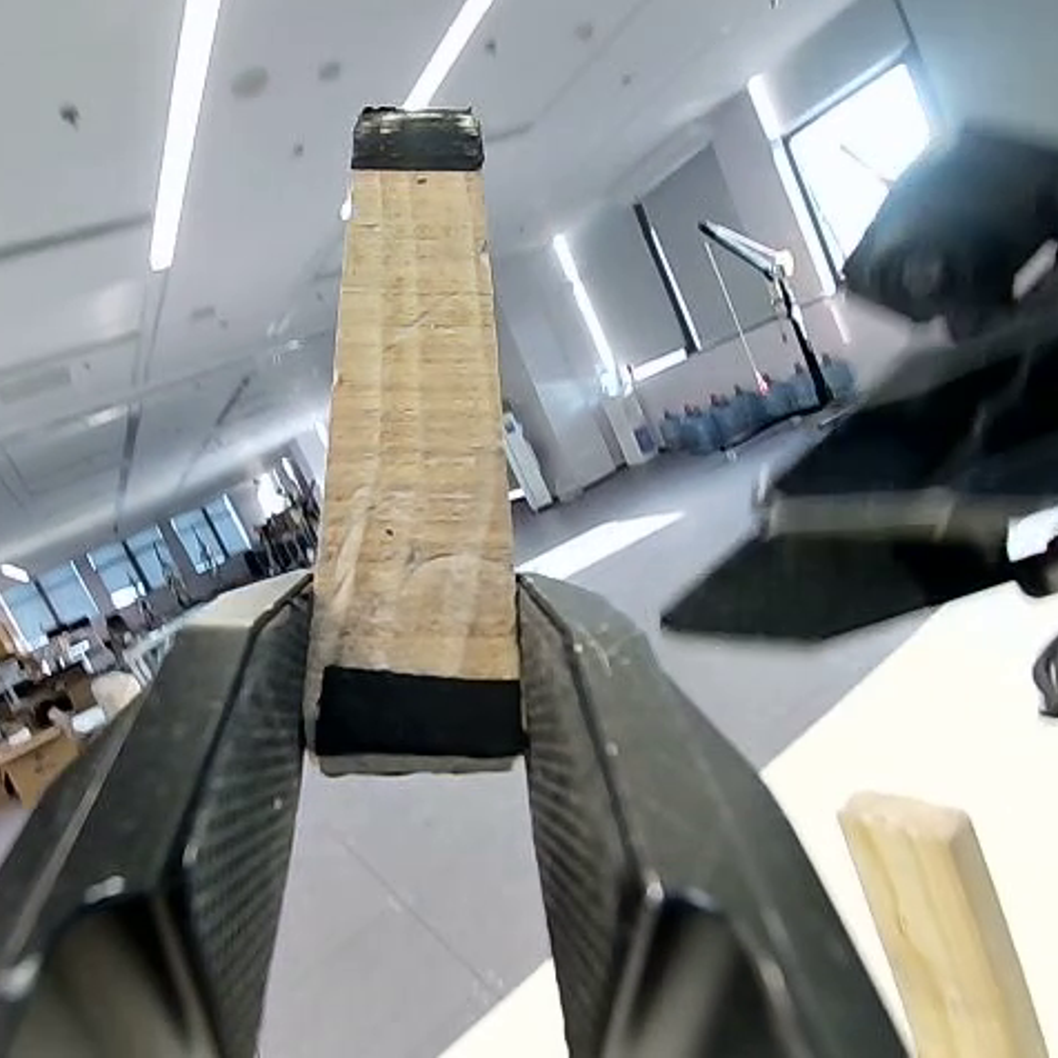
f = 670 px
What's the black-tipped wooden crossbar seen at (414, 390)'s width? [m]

Approximately 0.03 m

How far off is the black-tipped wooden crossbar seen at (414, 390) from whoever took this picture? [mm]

Approximately 115 mm

